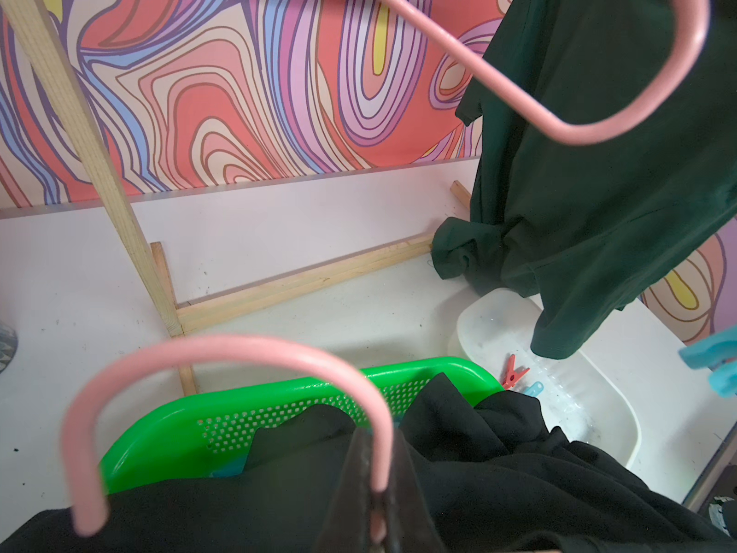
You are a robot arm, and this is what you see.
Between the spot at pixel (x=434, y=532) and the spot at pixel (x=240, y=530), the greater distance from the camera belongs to the spot at pixel (x=240, y=530).
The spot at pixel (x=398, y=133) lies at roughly 70 cm from the camera.
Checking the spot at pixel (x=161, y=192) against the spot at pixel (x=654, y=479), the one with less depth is the spot at pixel (x=654, y=479).
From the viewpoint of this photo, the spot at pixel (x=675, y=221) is 26 cm away.
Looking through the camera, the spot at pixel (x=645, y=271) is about 29 cm away.
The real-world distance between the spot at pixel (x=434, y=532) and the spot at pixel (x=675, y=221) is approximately 33 cm.
